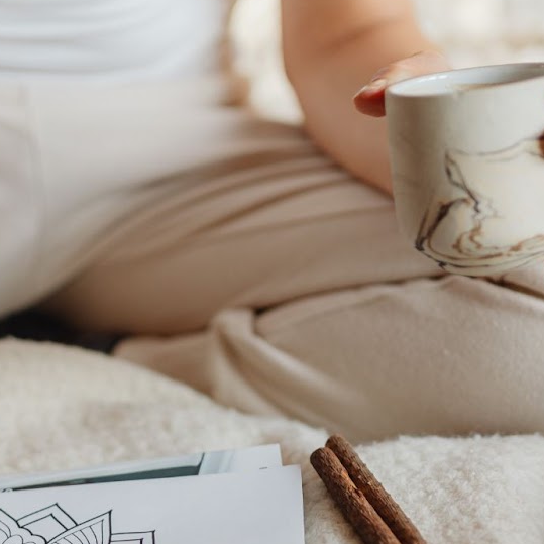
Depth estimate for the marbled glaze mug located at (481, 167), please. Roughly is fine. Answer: 76 cm
